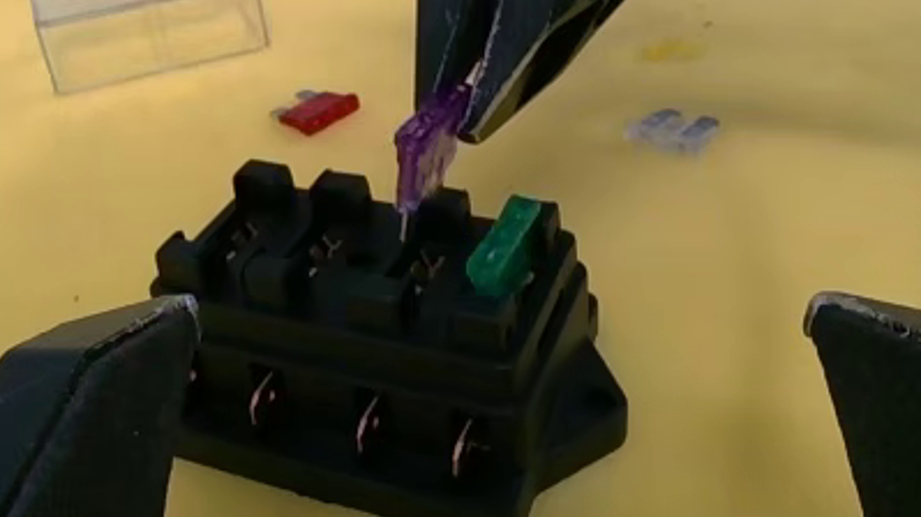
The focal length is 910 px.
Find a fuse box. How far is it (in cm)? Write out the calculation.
Location: (386, 354)
Endpoints: (366, 511), (407, 221)
Span in pixels = √((407 - 366)² + (511 - 221)²) = 293 px
Real span ≈ 4.4 cm
Depth = focal length × real span / span in pixels = 910 × 4.4 / 293 = 13.7 cm
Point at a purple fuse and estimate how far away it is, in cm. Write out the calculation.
Location: (425, 151)
Endpoints: (407, 216), (438, 93)
Span in pixels = √((438 - 407)² + (216 - 93)²) = 127 px
Real span ≈ 1.9 cm
Depth = focal length × real span / span in pixels = 910 × 1.9 / 127 = 13.6 cm
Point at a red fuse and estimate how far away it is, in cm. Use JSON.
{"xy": [317, 114], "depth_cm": 24.2}
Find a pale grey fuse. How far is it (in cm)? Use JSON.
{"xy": [672, 125], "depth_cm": 22.2}
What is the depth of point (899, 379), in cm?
8.5
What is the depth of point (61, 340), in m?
0.080
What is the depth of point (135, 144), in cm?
24.7
